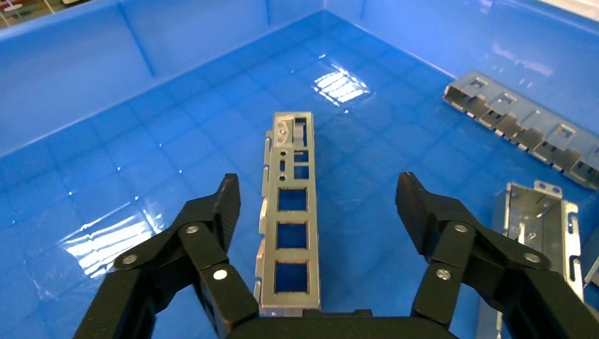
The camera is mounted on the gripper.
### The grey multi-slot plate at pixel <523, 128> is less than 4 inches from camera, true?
Nope.

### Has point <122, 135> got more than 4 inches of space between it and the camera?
Yep.

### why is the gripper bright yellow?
it isn't, it's black

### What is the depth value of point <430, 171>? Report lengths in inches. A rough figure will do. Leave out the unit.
8

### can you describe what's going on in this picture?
a black two-fingered gripper is reaching into a blue bin, with a long slotted metal piece lying between its fingers. more silvery metal parts are over on the right side. light is reflecting off the shiny floor of the bin.

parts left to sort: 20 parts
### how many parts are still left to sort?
20 parts

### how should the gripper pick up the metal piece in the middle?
grip it gently by its long sides

